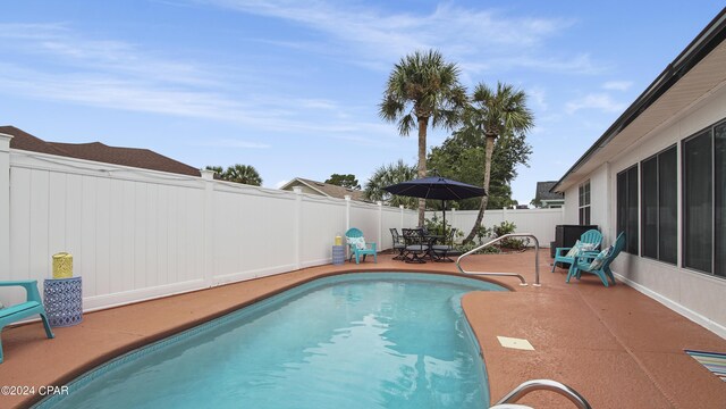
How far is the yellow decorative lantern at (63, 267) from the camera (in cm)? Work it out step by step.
Endpoints: (62, 252), (62, 278)
Real size: about 27.5 cm
Size in pixels = 278 - 252 = 26 px
Focal length: about 360 px
Depth = focal length * real size / size in pixels = 360 * 27.5 / 26 = 380.8 cm
